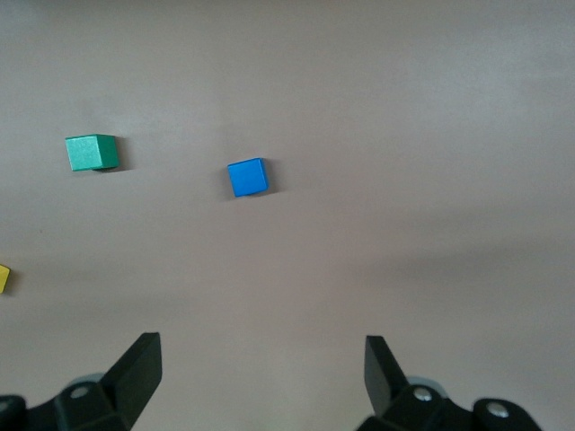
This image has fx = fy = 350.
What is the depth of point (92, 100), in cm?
54.7
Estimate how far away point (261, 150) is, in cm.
55.5
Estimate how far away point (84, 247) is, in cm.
58.9
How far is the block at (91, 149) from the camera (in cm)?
51.0
